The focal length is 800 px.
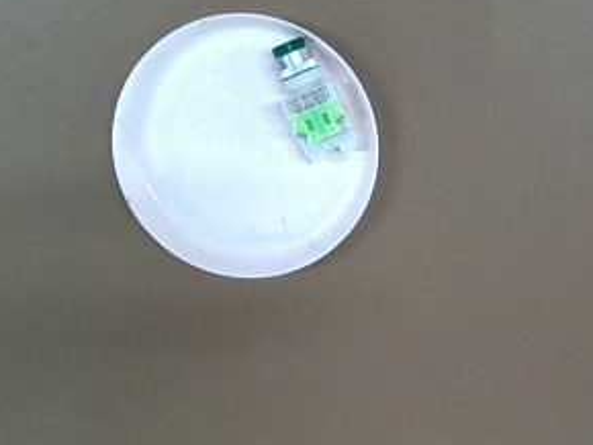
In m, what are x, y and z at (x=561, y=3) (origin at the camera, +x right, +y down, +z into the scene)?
(0.179, -0.149, 0.518)

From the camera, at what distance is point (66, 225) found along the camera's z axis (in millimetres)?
602

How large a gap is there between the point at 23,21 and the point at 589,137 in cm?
40.3

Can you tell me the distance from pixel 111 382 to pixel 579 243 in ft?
1.201

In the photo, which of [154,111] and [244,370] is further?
[244,370]

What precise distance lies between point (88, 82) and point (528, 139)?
1.022ft

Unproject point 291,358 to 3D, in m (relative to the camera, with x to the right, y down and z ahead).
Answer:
(-0.003, 0.102, 0.601)

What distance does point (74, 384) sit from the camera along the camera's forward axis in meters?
0.630

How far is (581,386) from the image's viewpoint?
1.886 ft

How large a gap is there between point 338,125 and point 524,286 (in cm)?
18.0

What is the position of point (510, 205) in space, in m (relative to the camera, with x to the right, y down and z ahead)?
(0.153, -0.012, 0.553)

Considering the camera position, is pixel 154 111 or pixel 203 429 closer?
pixel 154 111

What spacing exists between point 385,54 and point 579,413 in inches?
11.99

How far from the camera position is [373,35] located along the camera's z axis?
54.1 centimetres

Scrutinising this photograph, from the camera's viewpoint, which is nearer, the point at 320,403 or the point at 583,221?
the point at 583,221

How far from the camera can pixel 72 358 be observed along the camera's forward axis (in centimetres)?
62.5

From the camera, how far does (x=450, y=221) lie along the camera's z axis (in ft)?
1.842

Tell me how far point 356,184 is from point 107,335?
22.3 cm

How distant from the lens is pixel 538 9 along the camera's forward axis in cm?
52.1

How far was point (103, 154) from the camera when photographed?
586mm

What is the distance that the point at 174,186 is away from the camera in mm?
580
